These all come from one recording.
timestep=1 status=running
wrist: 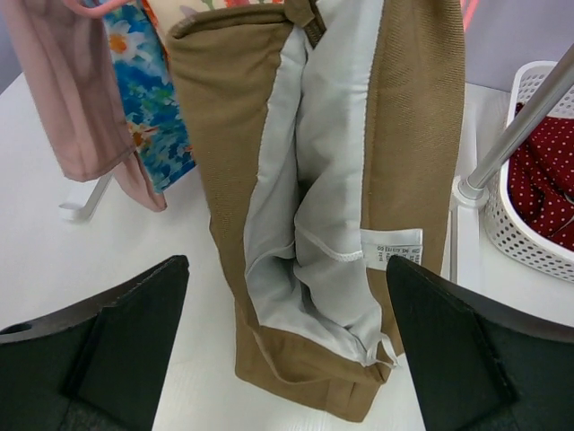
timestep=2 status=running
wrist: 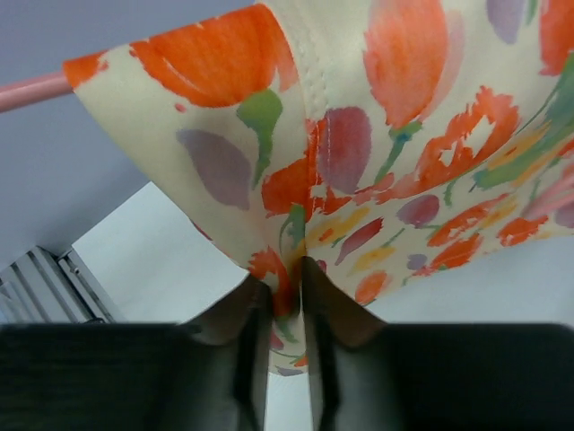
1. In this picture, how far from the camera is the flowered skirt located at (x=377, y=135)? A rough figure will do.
10 centimetres
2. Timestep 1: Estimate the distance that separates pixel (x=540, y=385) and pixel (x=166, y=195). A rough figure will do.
49 centimetres
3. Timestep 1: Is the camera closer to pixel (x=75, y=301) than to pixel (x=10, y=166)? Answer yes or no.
yes
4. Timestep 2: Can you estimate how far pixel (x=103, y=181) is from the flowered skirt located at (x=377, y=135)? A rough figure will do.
62 centimetres
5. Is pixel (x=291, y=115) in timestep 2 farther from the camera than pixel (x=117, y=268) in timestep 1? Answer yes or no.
no
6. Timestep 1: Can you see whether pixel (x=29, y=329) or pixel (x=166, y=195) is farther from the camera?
pixel (x=166, y=195)
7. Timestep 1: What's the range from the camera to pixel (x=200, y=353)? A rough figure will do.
40 centimetres
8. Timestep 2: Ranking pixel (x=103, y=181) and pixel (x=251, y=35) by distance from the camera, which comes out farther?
pixel (x=103, y=181)
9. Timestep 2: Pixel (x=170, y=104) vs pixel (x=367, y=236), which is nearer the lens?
pixel (x=170, y=104)
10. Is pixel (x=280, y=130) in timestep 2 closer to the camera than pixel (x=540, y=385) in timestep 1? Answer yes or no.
no
